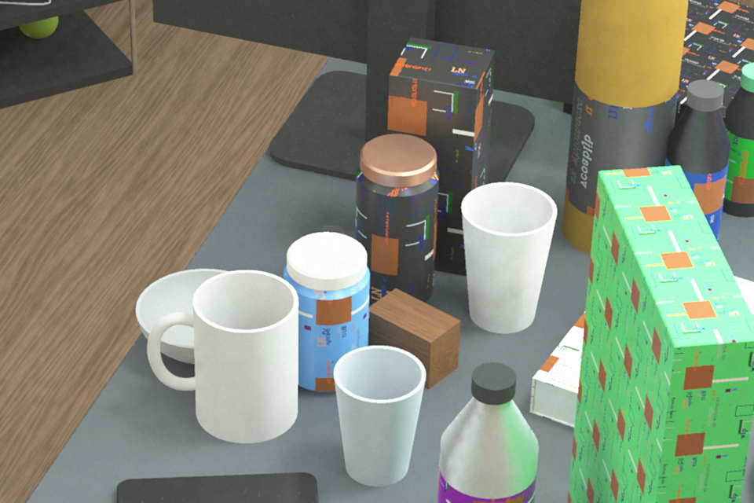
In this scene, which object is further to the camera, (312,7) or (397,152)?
(312,7)

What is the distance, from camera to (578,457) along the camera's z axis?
1.691m

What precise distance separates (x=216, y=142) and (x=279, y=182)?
144.2 cm

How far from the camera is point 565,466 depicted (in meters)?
1.774

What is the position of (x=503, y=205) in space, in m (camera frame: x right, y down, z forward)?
(0.105, -0.038, 1.910)

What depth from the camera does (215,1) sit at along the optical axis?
7.005 feet

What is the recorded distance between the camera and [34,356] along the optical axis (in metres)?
3.073

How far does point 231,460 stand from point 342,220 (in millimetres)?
341

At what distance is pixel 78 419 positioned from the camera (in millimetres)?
2967

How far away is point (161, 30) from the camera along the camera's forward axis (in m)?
3.797

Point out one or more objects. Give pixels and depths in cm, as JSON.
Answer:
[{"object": "mug", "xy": [239, 362], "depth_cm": 174.2}, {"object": "block", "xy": [416, 332], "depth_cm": 183.1}]

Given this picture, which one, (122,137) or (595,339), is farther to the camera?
(122,137)

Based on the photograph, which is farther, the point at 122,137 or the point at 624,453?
the point at 122,137

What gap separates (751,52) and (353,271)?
595 millimetres

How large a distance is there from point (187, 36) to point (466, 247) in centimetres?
197.2

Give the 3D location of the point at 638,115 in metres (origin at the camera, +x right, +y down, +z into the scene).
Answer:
(0.218, -0.114, 1.918)

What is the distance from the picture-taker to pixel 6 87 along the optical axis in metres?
3.604

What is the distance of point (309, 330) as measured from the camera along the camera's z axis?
180.1cm
